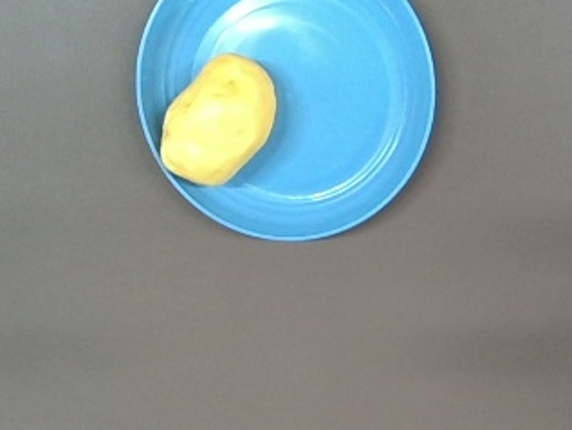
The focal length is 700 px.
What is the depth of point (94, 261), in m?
0.52
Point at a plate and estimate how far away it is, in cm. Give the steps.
Position in the image: (289, 0)
Opposite edges: (136, 85), (433, 85)
Size in the image = 433 - 136 = 297 px
Actual size ~ 20.0 cm
Depth = focal length * actual size / size in the image = 700 * 20.0 / 297 = 47.1 cm
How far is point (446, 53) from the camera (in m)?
0.48
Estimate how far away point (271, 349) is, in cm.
54.2
